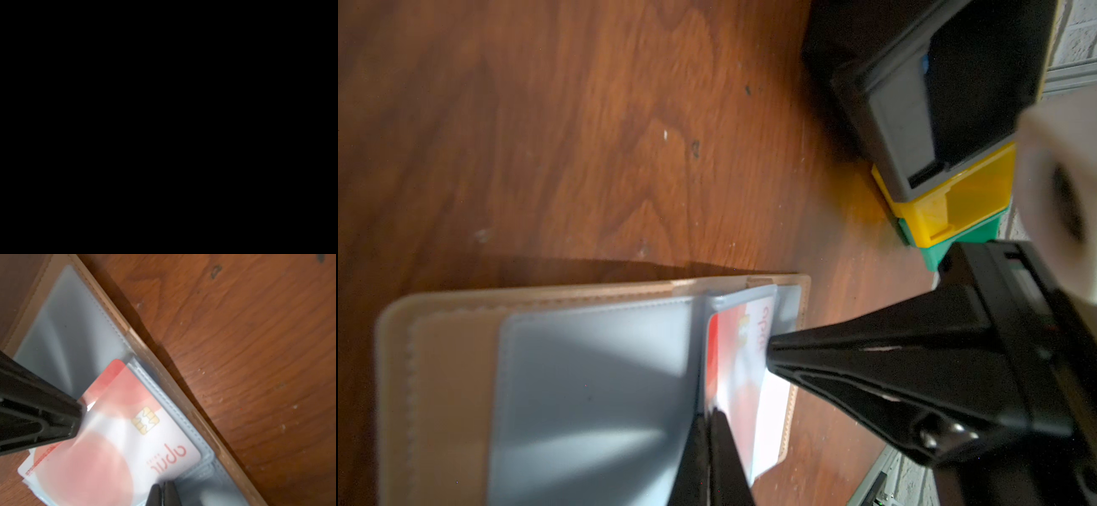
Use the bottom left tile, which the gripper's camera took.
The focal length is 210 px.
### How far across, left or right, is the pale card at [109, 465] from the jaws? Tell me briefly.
1.1 inches left, roughly.

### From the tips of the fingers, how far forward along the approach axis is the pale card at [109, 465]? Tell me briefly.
The pale card at [109, 465] is 0.7 inches ahead.

